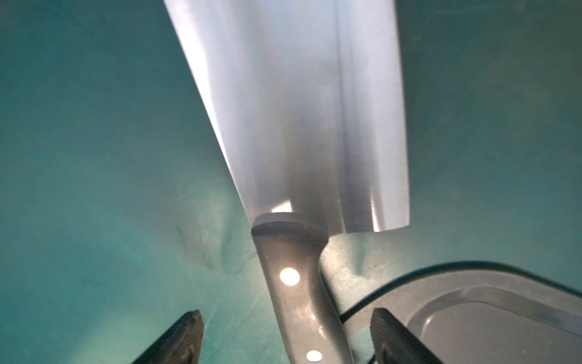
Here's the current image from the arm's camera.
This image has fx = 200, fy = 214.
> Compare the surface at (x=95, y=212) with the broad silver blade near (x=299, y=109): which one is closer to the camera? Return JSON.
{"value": "broad silver blade near (x=299, y=109)"}
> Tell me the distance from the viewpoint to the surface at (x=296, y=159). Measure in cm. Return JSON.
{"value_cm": 8.4}
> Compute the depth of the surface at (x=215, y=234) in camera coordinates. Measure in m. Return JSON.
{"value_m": 0.103}
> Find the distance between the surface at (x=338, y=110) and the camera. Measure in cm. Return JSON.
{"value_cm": 7.6}
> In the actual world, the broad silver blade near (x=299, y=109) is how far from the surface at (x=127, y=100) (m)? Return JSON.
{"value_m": 0.068}
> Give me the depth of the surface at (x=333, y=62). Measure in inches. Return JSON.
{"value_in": 2.8}
